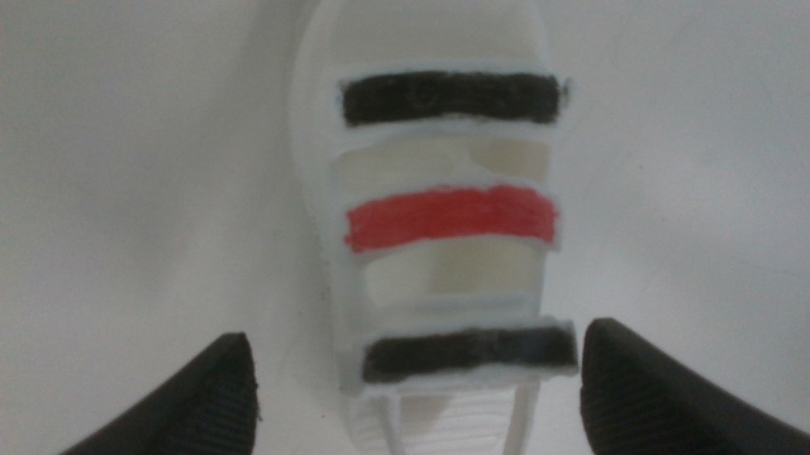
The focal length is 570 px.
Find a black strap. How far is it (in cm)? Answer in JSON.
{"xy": [449, 97], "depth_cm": 10.4}
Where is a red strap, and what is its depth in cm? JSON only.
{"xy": [449, 218], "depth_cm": 10.4}
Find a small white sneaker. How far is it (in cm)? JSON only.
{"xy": [437, 190], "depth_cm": 10.3}
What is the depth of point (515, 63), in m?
0.105
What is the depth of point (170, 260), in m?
0.136
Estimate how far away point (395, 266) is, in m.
0.106
